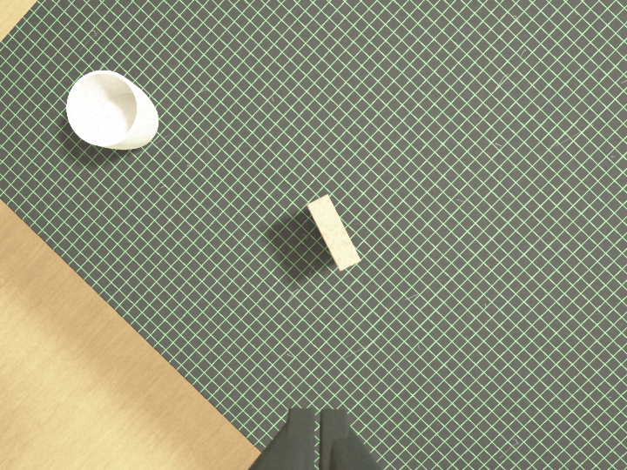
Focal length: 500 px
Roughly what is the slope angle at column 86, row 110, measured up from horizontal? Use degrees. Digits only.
86
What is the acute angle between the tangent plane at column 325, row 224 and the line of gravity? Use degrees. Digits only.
90
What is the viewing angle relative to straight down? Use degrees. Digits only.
4
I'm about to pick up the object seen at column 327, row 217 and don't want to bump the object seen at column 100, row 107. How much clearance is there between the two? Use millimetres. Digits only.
149
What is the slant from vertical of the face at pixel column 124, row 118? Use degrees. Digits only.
90
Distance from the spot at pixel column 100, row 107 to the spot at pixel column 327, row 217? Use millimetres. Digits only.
231
